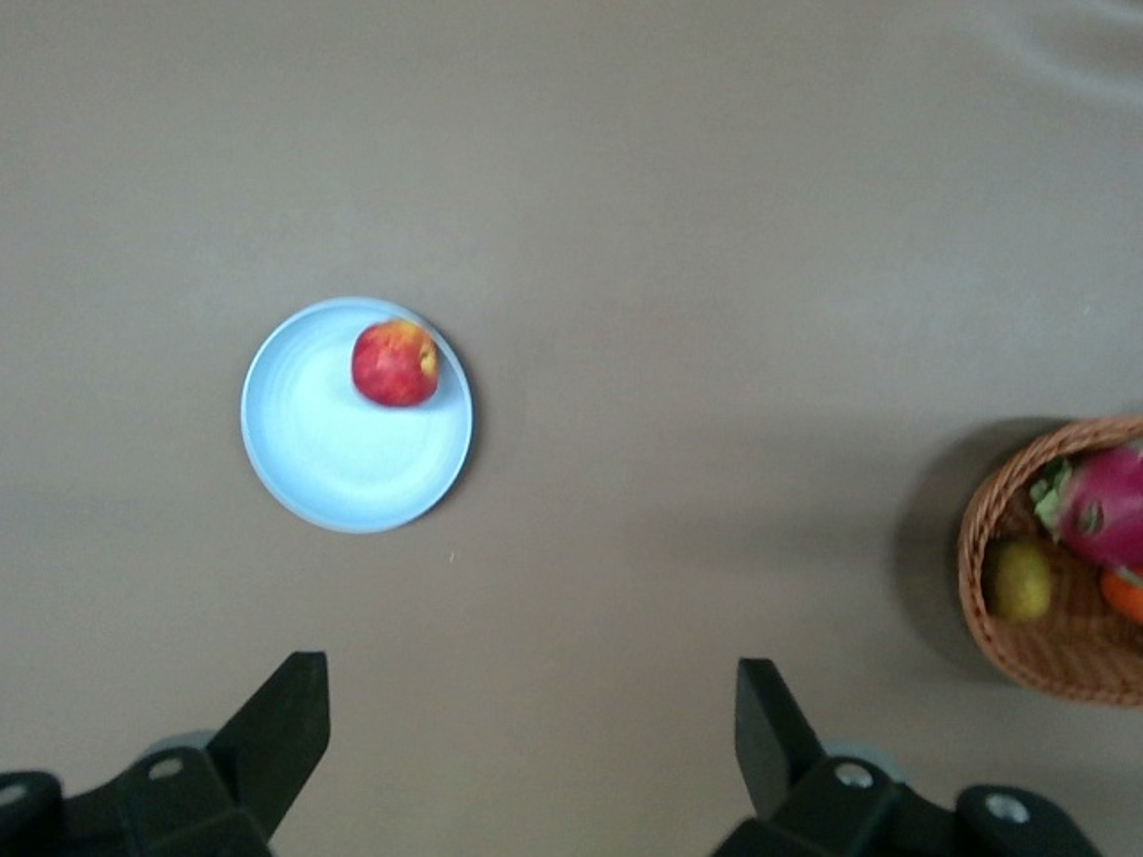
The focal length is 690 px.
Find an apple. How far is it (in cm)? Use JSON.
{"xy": [395, 352], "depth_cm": 53.7}
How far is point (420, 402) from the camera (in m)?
0.566
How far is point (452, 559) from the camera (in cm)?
63.4
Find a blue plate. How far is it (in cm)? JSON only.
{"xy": [354, 465], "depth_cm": 61.8}
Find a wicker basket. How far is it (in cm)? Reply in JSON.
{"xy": [1081, 652], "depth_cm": 61.8}
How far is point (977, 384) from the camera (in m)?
0.616
